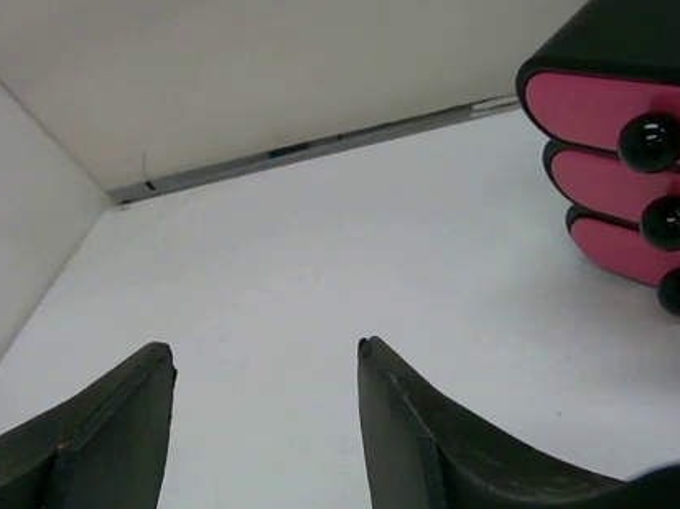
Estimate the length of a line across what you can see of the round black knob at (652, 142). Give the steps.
True size ≈ 2.8 cm
Edges: (652, 114), (652, 172)
Apparent size = 172 - 114 = 58 px
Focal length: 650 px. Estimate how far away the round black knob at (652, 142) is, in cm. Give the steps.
Distance from the camera = focal length * true size / apparent size = 650 * 2.8 / 58 = 31.4 cm
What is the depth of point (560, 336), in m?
0.45
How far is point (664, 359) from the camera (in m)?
0.40
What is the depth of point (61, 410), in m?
0.10
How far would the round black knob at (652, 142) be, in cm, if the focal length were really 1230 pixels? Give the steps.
Distance from the camera = focal length * true size / apparent size = 1230 * 2.8 / 58 = 59.4 cm
